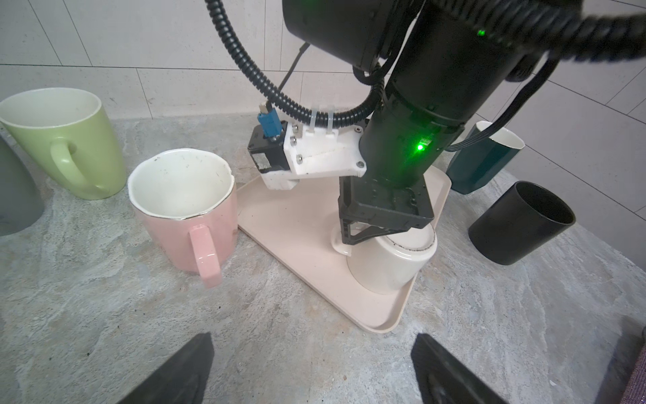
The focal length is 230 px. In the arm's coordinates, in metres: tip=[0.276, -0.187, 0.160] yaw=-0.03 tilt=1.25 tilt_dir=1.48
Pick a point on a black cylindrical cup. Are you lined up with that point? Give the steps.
Black cylindrical cup: pixel (528, 215)
Spot straight below the gripper: (283, 397)
Gap right in the image ~ 0.306 m
Gap up in the image ~ 0.177 m
Image right, in the arm's axes = (cos(yaw), sin(yaw)) = (cos(-0.03), sin(-0.03)) = (1.000, -0.030)
Image up, in the arm's axes = (-sin(yaw), cos(yaw)) = (0.030, 1.000)
Move = gap right * image right + gap up * image up = 0.306 * (1.000, -0.030) + 0.177 * (0.030, 1.000) = (0.311, 0.168) m
Target = tip + move = (0.276, -0.187) + (0.311, 0.168) = (0.587, -0.019) m
Length of the move = sqrt(0.311**2 + 0.168**2) = 0.353 m
Lined up (within 0.02 m)? 0.353 >= 0.02, so no
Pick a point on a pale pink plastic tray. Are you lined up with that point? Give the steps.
Pale pink plastic tray: pixel (288, 221)
Spot straight below the gripper: (283, 397)
Gap right in the image ~ -0.012 m (measured in the arm's xy plane; from this camera angle, the point appears right of the landing spot)
Gap up in the image ~ 0.190 m
Image right, in the arm's axes = (cos(yaw), sin(yaw)) = (cos(-0.03), sin(-0.03)) = (1.000, -0.030)
Image up, in the arm's axes = (-sin(yaw), cos(yaw)) = (0.030, 1.000)
Move = gap right * image right + gap up * image up = -0.012 * (1.000, -0.030) + 0.190 * (0.030, 1.000) = (-0.006, 0.190) m
Target = tip + move = (0.276, -0.187) + (-0.006, 0.190) = (0.270, 0.003) m
Length of the move = sqrt((-0.006)**2 + 0.190**2) = 0.190 m
Lined up (within 0.02 m)? 0.190 >= 0.02, so no
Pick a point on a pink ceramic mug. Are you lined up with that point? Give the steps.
Pink ceramic mug: pixel (182, 184)
Spot straight below the gripper: (283, 397)
Gap right in the image ~ -0.125 m
Gap up in the image ~ 0.153 m
Image right, in the arm's axes = (cos(yaw), sin(yaw)) = (cos(-0.03), sin(-0.03)) = (1.000, -0.030)
Image up, in the arm's axes = (-sin(yaw), cos(yaw)) = (0.030, 1.000)
Move = gap right * image right + gap up * image up = -0.125 * (1.000, -0.030) + 0.153 * (0.030, 1.000) = (-0.120, 0.157) m
Target = tip + move = (0.276, -0.187) + (-0.120, 0.157) = (0.156, -0.030) m
Length of the move = sqrt((-0.120)**2 + 0.157**2) = 0.198 m
Lined up (within 0.02 m)? 0.198 >= 0.02, so no
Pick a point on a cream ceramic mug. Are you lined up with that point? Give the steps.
Cream ceramic mug: pixel (387, 260)
Spot straight below the gripper: (283, 397)
Gap right in the image ~ 0.094 m
Gap up in the image ~ 0.101 m
Image right, in the arm's axes = (cos(yaw), sin(yaw)) = (cos(-0.03), sin(-0.03)) = (1.000, -0.030)
Image up, in the arm's axes = (-sin(yaw), cos(yaw)) = (0.030, 1.000)
Move = gap right * image right + gap up * image up = 0.094 * (1.000, -0.030) + 0.101 * (0.030, 1.000) = (0.097, 0.098) m
Target = tip + move = (0.276, -0.187) + (0.097, 0.098) = (0.373, -0.089) m
Length of the move = sqrt(0.097**2 + 0.098**2) = 0.138 m
Lined up (within 0.02 m)? 0.138 >= 0.02, so no
